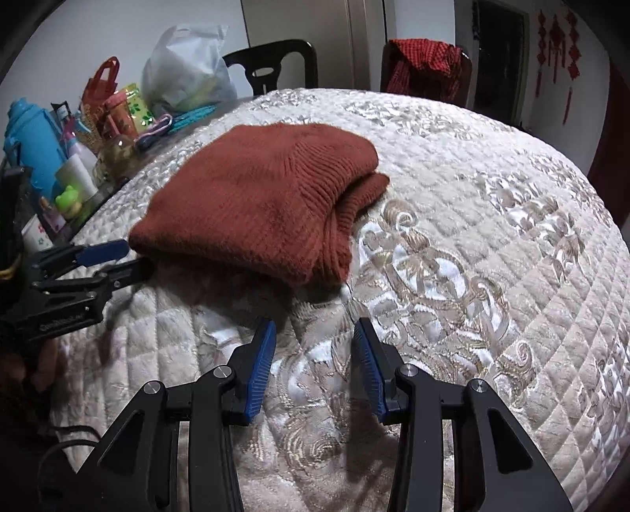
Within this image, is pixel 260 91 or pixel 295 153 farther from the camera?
pixel 260 91

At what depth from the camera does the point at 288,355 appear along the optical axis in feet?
0.394

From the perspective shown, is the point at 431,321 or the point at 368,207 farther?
the point at 368,207

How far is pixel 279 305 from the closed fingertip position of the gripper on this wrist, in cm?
2.7

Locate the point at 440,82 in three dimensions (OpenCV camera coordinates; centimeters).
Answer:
(48.4, -69.2, 62.8)

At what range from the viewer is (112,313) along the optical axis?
0.479 ft

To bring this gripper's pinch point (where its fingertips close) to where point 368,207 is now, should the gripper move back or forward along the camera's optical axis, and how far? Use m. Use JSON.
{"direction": "forward", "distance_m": 0.057}

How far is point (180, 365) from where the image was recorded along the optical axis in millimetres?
119

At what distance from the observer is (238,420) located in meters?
0.065

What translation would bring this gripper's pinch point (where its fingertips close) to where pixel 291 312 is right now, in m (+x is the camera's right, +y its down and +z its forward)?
(-0.014, -0.009, 0.007)

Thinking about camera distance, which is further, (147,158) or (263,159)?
(147,158)

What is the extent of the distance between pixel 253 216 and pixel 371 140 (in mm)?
220

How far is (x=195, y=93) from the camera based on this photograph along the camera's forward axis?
1.884 feet

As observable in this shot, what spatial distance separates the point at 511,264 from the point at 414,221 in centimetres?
8.6

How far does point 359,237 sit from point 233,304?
3.78 inches

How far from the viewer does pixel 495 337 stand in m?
0.108

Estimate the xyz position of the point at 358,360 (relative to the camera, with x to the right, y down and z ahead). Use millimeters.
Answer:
(23, 48, 115)

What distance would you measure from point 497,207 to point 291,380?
0.737 ft

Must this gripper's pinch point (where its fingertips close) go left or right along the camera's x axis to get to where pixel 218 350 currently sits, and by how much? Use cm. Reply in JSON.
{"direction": "left", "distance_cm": 5.5}

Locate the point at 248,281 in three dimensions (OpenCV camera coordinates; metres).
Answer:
(-0.042, 0.011, 0.153)

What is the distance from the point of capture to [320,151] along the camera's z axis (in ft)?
0.547

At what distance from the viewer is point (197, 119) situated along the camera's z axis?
514mm

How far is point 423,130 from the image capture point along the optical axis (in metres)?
0.291

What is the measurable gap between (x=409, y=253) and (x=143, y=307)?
19.7cm

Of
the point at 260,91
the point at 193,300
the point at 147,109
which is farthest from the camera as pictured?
the point at 260,91

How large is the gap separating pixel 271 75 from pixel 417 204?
80.1 cm

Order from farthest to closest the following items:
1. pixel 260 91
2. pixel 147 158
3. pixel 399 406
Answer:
pixel 260 91
pixel 147 158
pixel 399 406
